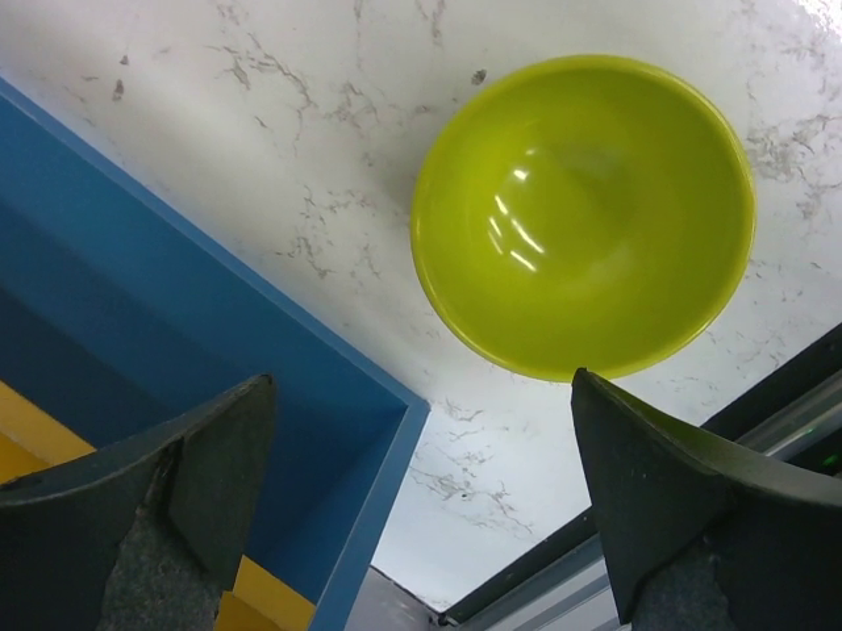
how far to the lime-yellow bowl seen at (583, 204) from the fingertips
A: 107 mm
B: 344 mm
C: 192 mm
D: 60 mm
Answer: A
